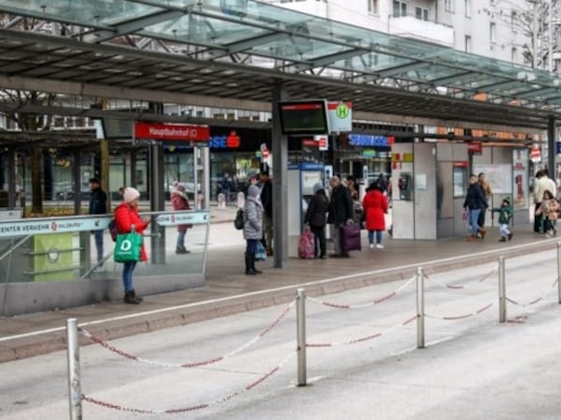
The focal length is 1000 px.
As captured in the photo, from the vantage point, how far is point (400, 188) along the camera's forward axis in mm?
27389

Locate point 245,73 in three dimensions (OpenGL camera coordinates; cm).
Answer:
(-61, 237, -1734)

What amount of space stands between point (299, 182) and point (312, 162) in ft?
3.09

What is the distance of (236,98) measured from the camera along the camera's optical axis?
69.7 ft

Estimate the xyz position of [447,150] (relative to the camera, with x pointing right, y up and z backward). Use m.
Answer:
(4.68, 1.65, -27.70)

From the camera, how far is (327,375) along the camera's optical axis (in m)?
9.49

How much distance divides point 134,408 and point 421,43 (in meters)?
12.8

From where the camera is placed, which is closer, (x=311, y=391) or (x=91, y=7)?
(x=311, y=391)

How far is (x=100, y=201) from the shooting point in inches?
788

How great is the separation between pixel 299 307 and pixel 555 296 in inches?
310

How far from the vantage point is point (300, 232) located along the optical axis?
87.7 feet

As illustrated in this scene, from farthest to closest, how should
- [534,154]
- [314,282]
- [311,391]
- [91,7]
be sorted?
1. [534,154]
2. [314,282]
3. [91,7]
4. [311,391]

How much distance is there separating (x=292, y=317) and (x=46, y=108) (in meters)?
6.01

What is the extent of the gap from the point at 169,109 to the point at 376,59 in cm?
2926

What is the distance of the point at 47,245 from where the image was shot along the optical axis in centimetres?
1384

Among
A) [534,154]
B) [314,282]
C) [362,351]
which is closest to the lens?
[362,351]

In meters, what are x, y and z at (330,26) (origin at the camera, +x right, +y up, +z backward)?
(0.88, 3.21, -17.37)

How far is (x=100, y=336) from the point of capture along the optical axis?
472 inches

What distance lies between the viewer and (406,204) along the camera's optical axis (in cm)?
2754

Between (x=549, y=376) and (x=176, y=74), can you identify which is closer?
(x=549, y=376)

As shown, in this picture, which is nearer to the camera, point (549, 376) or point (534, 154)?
point (549, 376)

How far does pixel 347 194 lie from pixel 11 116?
56.0 ft

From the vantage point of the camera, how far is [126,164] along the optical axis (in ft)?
166
